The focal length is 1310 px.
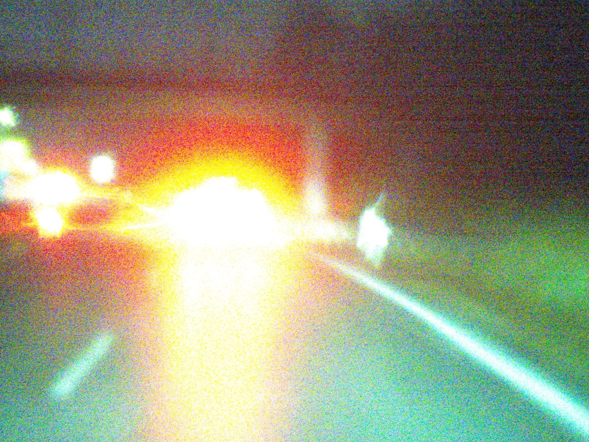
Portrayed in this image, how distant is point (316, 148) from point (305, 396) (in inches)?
1956

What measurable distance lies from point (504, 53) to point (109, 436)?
28.3m

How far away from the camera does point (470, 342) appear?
1401 centimetres

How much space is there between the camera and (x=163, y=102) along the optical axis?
5142 cm

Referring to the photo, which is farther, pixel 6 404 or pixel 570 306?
pixel 570 306

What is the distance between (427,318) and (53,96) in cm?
3389

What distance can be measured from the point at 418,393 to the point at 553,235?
17.5 meters

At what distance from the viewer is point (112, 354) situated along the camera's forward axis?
41.9 feet

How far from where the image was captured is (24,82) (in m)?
46.9

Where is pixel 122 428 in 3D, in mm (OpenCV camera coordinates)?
(-1152, 1381, 8792)

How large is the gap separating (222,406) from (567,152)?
23.7 meters

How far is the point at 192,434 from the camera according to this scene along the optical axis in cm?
851

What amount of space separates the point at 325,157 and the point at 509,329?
44.4 meters

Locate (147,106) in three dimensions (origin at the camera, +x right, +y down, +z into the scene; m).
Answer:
(-5.76, -4.45, 51.38)

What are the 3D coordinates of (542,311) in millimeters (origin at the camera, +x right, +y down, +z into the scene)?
(3491, 1263, 18572)

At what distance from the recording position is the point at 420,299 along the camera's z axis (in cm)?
1901

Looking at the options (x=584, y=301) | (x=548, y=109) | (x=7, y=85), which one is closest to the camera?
(x=584, y=301)

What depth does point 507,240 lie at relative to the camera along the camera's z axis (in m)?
32.3

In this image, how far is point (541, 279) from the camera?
23.4m

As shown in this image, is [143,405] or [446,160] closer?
[143,405]

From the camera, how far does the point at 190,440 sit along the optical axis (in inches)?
328

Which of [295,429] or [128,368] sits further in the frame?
[128,368]

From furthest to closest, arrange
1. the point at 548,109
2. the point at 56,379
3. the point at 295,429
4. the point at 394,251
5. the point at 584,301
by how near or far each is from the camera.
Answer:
1. the point at 548,109
2. the point at 394,251
3. the point at 584,301
4. the point at 56,379
5. the point at 295,429
